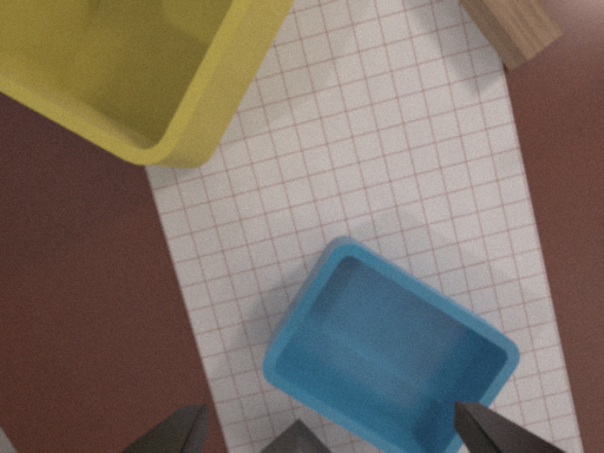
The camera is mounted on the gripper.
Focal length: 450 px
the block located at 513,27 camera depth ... 24.6 centimetres
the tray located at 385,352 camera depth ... 28.6 centimetres
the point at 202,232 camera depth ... 28.3 centimetres
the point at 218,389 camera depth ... 29.3 centimetres
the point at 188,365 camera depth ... 29.3 centimetres
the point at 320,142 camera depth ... 27.6 centimetres
